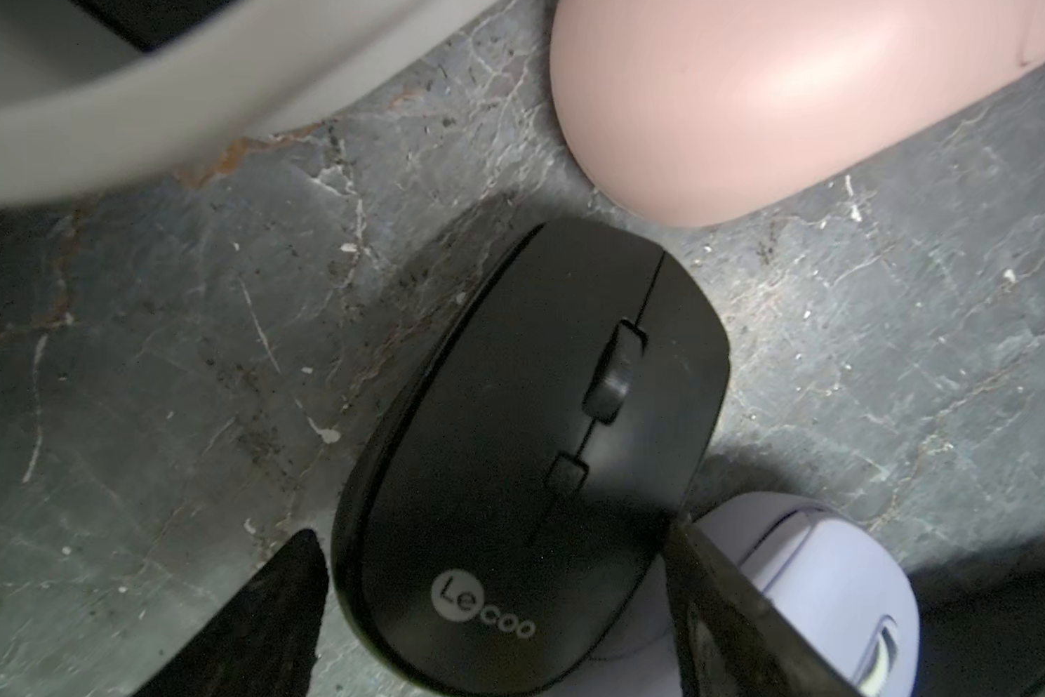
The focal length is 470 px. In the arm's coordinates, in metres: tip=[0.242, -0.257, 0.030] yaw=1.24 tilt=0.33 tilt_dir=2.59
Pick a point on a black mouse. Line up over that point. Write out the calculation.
Black mouse: pixel (514, 492)
Where the gripper would land: (497, 563)
Error right in the picture ~ 0.003 m
Error up in the picture ~ 0.020 m
Picture right, in the arm's axes = (cos(yaw), sin(yaw)) = (cos(1.24), sin(1.24)) = (0.325, 0.946)
Picture up, in the arm's axes = (-sin(yaw), cos(yaw)) = (-0.946, 0.325)
Move = error right * picture right + error up * picture up = 0.003 * (0.325, 0.946) + 0.020 * (-0.946, 0.325) = (-0.018, 0.009) m
Goal = tip + move = (0.242, -0.257) + (-0.018, 0.009) = (0.224, -0.248) m
Length of the move = sqrt((-0.018)**2 + 0.009**2) = 0.02012 m
Already lined up (within 0.02 m)? 0.02012 >= 0.02, so no
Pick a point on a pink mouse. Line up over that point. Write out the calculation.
Pink mouse: pixel (776, 29)
Where the gripper would land: (497, 563)
Error right in the picture ~ 0.040 m
Error up in the picture ~ 0.090 m
Picture right, in the arm's axes = (cos(yaw), sin(yaw)) = (cos(1.24), sin(1.24)) = (0.325, 0.946)
Picture up, in the arm's axes = (-sin(yaw), cos(yaw)) = (-0.946, 0.325)
Move = error right * picture right + error up * picture up = 0.040 * (0.325, 0.946) + 0.090 * (-0.946, 0.325) = (-0.072, 0.067) m
Goal = tip + move = (0.242, -0.257) + (-0.072, 0.067) = (0.170, -0.190) m
Length of the move = sqrt((-0.072)**2 + 0.067**2) = 0.098 m
Already lined up (within 0.02 m)? 0.098 >= 0.02, so no
